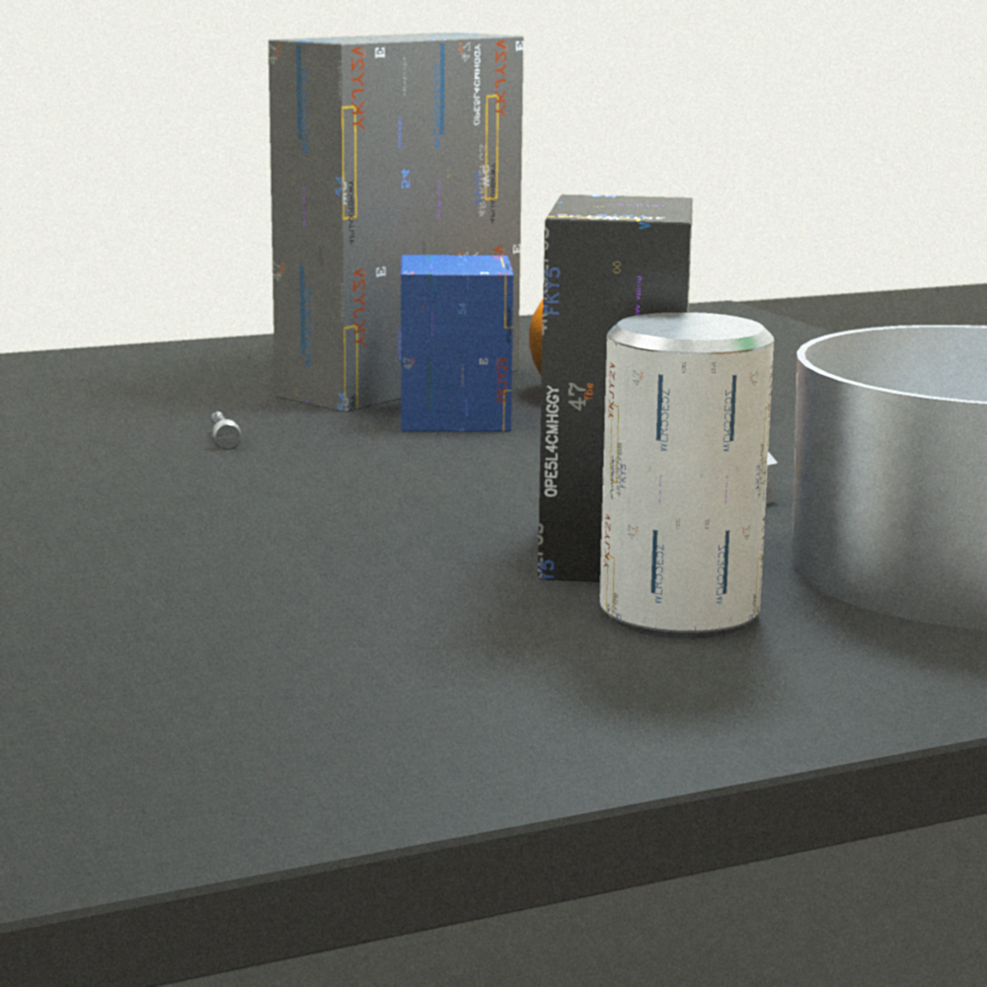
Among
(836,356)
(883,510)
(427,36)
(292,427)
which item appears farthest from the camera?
(427,36)

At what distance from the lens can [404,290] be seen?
3.598ft

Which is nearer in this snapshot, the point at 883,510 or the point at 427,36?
the point at 883,510

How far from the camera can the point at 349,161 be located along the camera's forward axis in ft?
3.701

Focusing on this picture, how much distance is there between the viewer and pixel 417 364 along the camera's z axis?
3.636 ft

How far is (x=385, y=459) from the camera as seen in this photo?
105.9cm

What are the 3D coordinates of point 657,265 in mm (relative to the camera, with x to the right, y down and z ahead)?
(68, -95, 819)

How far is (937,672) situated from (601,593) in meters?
0.140

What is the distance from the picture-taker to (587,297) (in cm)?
82.6

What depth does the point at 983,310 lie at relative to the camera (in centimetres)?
624.1

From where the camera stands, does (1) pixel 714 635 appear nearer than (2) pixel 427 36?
Yes

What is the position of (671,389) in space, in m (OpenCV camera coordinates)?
(0.069, -0.040, 0.761)

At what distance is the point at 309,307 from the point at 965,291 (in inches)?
224.32

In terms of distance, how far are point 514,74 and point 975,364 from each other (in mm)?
410

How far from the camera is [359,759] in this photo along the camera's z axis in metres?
0.671

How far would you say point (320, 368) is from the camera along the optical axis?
3.836 ft

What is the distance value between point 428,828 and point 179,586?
26.4 cm
